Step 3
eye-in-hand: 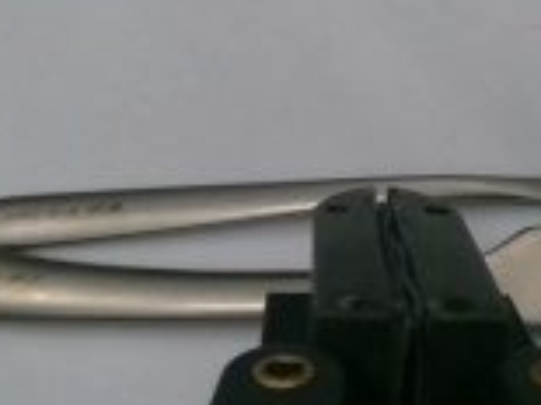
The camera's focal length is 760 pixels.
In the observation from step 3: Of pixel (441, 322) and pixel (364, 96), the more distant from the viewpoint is pixel (364, 96).
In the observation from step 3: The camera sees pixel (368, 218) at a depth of 9.5 centimetres.
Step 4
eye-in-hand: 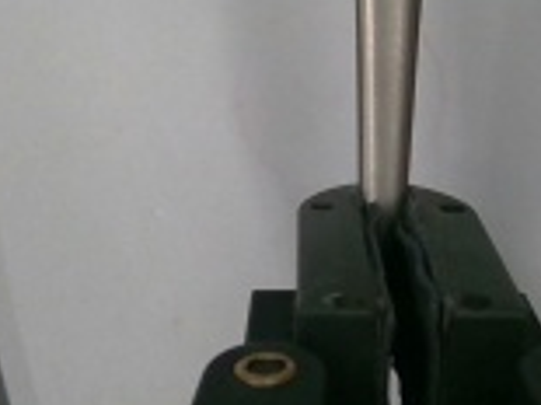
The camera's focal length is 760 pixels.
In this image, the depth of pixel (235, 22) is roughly 14.6 centimetres.
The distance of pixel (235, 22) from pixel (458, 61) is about 4.3 centimetres.
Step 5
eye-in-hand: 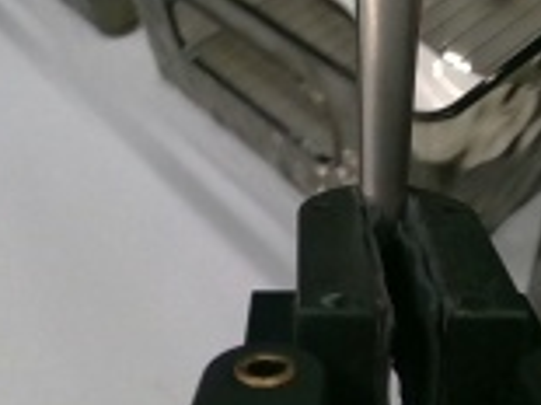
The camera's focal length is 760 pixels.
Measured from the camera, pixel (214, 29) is 24.1 centimetres away.
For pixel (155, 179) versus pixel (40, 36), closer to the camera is pixel (155, 179).
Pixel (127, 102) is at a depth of 30.6 centimetres.
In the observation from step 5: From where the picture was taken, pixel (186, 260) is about 25.5 centimetres away.
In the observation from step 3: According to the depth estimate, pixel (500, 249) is 14.9 centimetres from the camera.
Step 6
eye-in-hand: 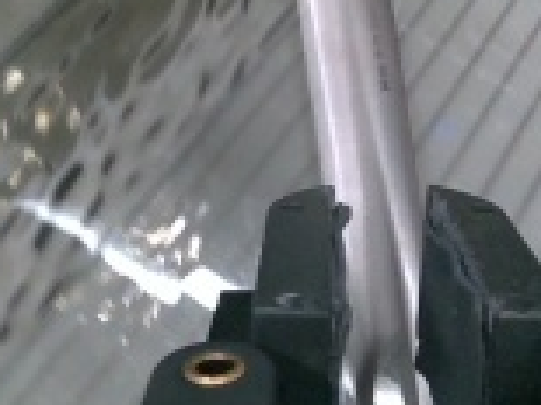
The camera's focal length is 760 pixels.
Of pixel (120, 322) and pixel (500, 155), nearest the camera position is pixel (120, 322).
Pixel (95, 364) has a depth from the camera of 16.6 centimetres.
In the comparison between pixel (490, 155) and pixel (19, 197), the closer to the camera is pixel (19, 197).
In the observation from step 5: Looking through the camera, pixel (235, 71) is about 24.7 centimetres away.
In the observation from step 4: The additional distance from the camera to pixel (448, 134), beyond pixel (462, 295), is 6.3 centimetres.
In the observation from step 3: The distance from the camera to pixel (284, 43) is 18.9 centimetres.
